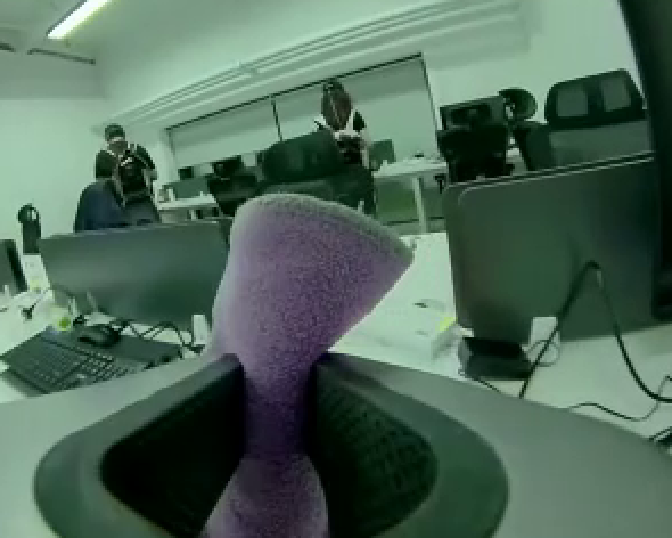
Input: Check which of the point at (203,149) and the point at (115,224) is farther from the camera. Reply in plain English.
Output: The farther one is the point at (203,149).
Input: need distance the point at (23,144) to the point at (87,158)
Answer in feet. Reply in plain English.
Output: Around 3 ft.
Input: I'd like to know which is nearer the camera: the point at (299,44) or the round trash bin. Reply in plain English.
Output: I can't find the round trash bin in this picture.
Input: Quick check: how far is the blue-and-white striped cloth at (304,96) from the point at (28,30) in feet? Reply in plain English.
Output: I can't see the blue-and-white striped cloth here.
